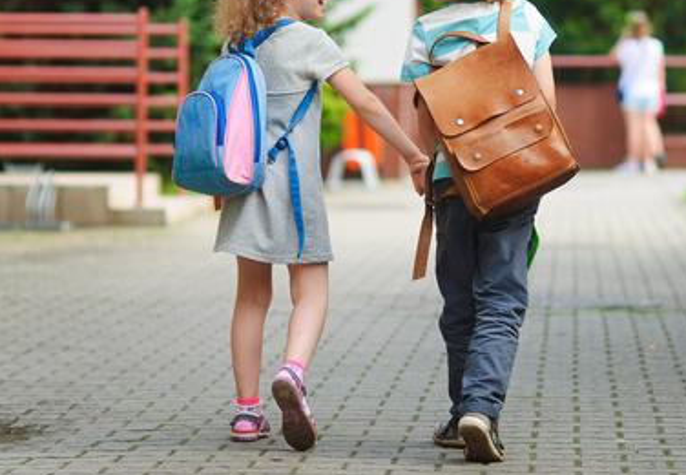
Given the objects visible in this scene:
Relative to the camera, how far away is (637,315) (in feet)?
39.7

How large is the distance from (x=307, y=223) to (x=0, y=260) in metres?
8.47

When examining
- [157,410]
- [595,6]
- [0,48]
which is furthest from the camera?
[595,6]

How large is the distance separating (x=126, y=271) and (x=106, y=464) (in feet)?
25.1

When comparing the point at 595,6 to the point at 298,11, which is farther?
the point at 595,6

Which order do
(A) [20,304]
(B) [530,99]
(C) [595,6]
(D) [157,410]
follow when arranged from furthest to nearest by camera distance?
1. (C) [595,6]
2. (A) [20,304]
3. (D) [157,410]
4. (B) [530,99]

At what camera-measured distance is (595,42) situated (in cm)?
3516

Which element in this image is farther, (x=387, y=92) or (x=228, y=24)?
(x=387, y=92)

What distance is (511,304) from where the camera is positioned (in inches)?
289

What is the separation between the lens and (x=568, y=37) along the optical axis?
35.5 metres

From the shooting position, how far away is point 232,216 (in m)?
7.53

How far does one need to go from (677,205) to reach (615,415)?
603 inches

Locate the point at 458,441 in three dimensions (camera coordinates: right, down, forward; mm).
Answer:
(368, 645, 7514)

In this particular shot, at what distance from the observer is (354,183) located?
27.3m

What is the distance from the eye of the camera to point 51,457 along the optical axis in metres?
7.39

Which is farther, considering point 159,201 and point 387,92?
point 387,92

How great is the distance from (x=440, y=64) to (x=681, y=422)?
1.64 m

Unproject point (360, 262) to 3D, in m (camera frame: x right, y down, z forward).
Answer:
(0.12, 0.16, 15.82)

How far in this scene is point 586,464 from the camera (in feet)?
23.6

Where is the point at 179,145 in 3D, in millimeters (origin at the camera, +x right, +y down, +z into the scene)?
(-508, -287, 7392)

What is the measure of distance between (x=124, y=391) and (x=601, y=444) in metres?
2.20

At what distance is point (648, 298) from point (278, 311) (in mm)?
2233

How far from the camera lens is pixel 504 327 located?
7.30 meters
